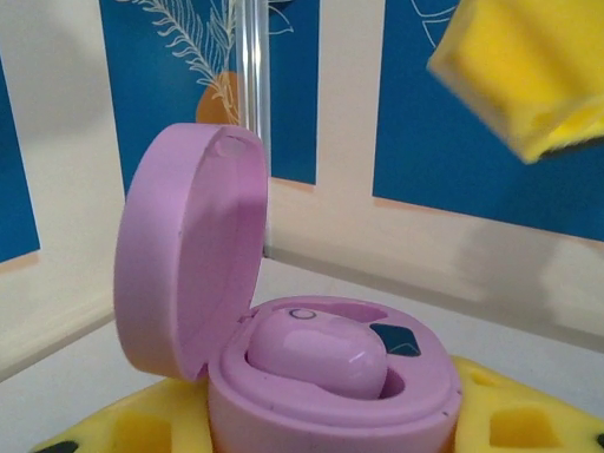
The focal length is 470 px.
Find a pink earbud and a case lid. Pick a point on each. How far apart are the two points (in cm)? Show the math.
Pink earbud: pixel (332, 352), depth ≈ 6.8 cm
Case lid: pixel (198, 281), depth ≈ 7.6 cm
Difference in the image plane ≈ 2.4 cm
Depth difference = 7.6 − 6.8 = 0.8 cm
Total distance = √(difference in the image plane² + depth difference²) = √(2.4² + 0.8²) = 2.5 cm
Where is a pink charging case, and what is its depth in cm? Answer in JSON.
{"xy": [295, 440], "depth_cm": 5.5}
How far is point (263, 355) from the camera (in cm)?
6.9
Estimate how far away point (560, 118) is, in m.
0.076
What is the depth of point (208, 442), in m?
0.060
